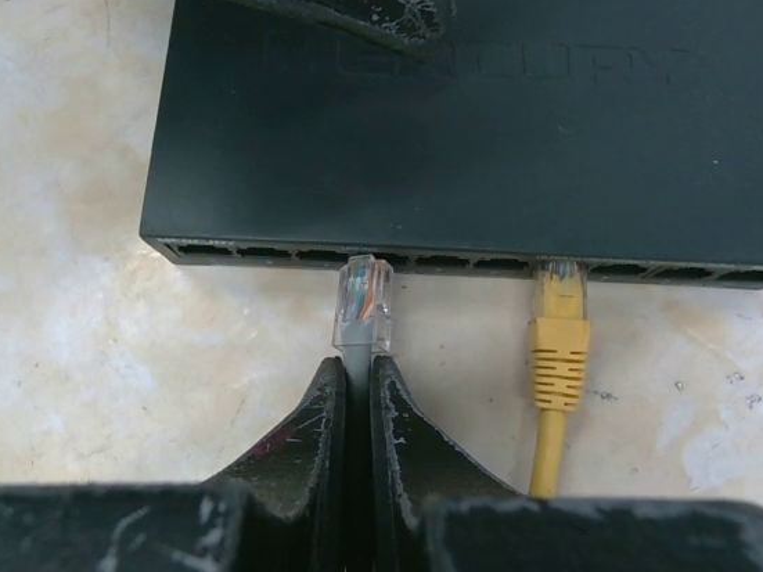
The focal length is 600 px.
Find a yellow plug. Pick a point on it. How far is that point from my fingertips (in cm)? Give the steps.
Where the fingertips would meet: at (363, 370), depth ≈ 14.9 cm
Yellow plug: at (561, 328), depth ≈ 13.9 cm
Ahead = object depth - fingertip depth = 13.9 - 14.9 = -1.0 cm
Right of the fingertips ≈ 4.6 cm
Down from the fingertips ≈ -1.1 cm
Distance = sqrt(ahead^2 + right^2 + down^2) = sqrt((-1.0)^2 + 4.6^2 + (-1.1)^2) = 4.8 cm
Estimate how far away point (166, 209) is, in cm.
13.7
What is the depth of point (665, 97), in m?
0.14
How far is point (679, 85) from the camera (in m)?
0.15
